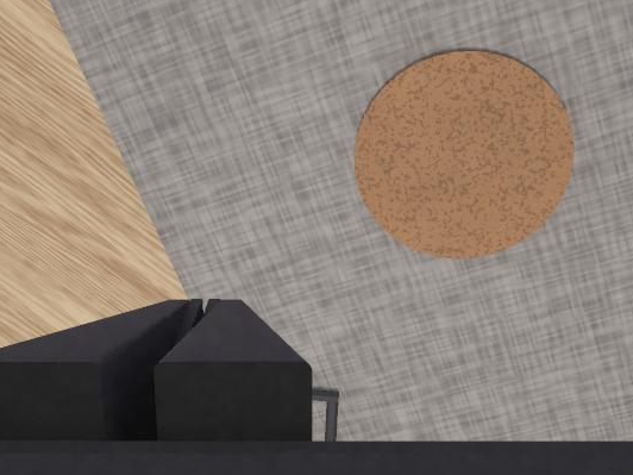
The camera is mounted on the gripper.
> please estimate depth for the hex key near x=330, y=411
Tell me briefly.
Looks like 444 millimeters.
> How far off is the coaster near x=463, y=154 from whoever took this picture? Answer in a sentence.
I'd say 385 millimeters.
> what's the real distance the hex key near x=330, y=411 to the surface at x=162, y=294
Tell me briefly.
Approximately 112 millimeters.
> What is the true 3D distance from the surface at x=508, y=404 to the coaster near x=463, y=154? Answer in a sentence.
I'd say 145 millimeters.
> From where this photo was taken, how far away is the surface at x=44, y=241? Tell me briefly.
Maybe 423 millimeters.
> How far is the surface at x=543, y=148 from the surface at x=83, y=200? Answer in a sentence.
I get 229 millimeters.
